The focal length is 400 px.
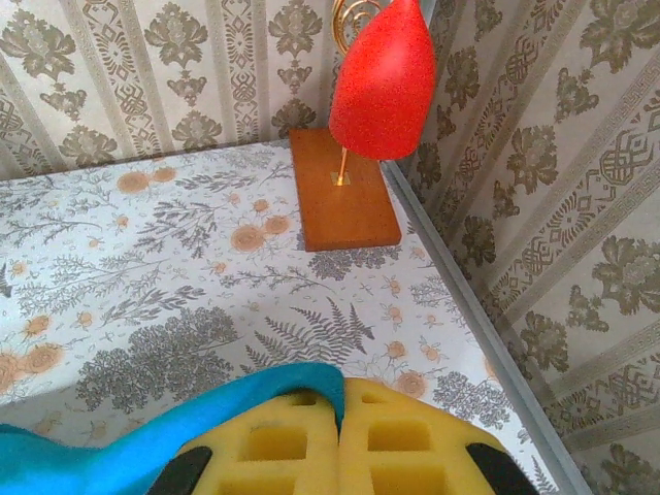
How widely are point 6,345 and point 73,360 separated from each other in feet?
0.226

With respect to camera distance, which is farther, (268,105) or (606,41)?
(268,105)

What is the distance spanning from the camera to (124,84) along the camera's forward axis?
48.1cm

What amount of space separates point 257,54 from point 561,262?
1.397 ft

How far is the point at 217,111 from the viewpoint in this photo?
55.3cm

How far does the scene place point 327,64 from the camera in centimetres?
54.9

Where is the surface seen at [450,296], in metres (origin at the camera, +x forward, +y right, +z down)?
(0.474, 0.138, 0.058)

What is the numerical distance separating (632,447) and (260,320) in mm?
366

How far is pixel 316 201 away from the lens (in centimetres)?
52.2

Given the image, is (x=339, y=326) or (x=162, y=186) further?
(x=162, y=186)

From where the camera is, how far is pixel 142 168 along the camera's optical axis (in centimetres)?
54.7

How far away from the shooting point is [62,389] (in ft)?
1.230

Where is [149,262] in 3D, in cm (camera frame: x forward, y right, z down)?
(46.4, -21.3, 1.8)

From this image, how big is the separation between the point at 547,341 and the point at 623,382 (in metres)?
0.085

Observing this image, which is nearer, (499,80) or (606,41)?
(606,41)

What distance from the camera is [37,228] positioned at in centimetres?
47.6

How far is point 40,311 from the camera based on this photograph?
0.416 meters
